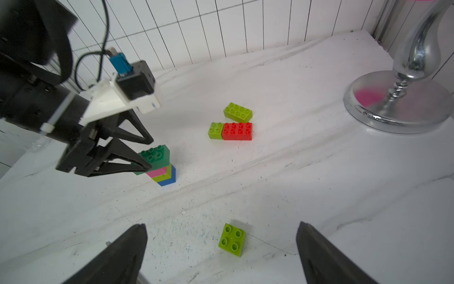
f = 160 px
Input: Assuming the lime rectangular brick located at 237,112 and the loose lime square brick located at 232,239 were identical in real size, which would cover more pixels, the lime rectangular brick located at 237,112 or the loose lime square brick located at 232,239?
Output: the loose lime square brick
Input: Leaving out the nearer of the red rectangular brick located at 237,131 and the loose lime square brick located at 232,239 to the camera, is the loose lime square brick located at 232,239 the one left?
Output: no
